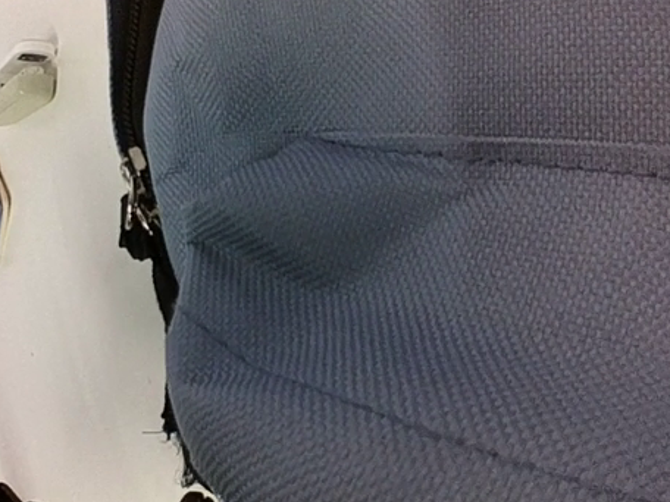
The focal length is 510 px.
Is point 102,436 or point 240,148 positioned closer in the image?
point 240,148

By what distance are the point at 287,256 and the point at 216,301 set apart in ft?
0.048

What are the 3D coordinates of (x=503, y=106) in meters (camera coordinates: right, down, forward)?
(0.026, -0.022, 0.074)

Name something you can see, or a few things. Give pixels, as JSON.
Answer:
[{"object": "zip pulls", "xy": [135, 195]}]

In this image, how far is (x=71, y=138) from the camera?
0.912 ft

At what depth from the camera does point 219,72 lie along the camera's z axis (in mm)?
87

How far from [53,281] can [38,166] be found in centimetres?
8.4

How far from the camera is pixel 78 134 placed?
27.3 centimetres

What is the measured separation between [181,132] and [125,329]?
19.1 cm

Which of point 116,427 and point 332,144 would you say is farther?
point 116,427

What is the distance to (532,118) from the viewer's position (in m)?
0.072

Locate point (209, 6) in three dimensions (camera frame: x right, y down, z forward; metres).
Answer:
(-0.022, -0.046, 0.085)

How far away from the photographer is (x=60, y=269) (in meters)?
0.296

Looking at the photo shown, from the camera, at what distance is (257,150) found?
0.300ft

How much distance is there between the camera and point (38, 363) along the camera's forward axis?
1.107 feet

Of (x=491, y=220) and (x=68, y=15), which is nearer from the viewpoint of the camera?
(x=491, y=220)

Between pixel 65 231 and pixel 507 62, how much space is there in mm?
294

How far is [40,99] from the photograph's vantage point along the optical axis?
0.289 m
